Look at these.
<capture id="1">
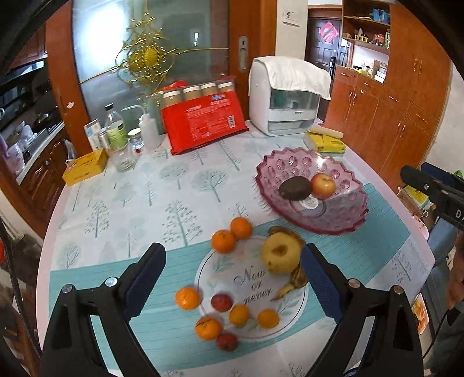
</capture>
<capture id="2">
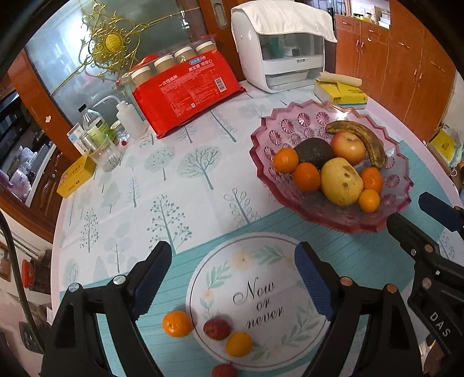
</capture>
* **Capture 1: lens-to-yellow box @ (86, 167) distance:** 462mm.
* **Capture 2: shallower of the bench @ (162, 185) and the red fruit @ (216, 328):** The red fruit.
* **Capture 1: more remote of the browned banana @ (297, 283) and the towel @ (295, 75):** The towel.
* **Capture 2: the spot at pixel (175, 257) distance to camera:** 262mm.
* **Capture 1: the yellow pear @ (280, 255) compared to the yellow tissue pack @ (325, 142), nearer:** The yellow pear.
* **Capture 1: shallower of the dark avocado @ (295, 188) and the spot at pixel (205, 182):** The dark avocado @ (295, 188).
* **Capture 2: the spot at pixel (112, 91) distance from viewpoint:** 443mm.
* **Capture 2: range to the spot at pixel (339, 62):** 1343mm.
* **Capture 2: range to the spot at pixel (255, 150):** 247mm.
